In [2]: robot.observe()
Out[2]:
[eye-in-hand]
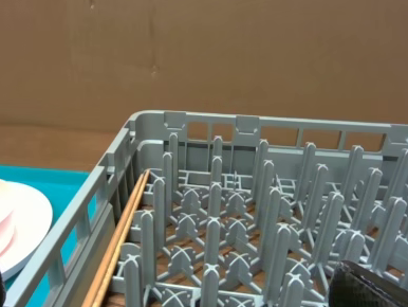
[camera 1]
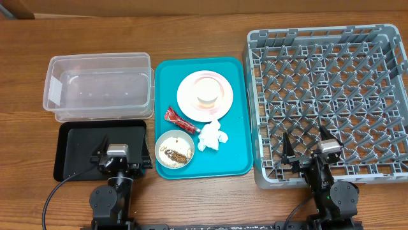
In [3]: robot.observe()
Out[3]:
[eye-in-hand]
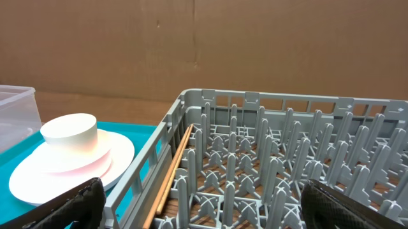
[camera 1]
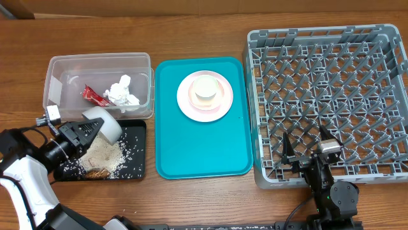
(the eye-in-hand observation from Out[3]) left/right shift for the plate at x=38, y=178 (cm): left 26
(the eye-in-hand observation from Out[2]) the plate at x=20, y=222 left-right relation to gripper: left
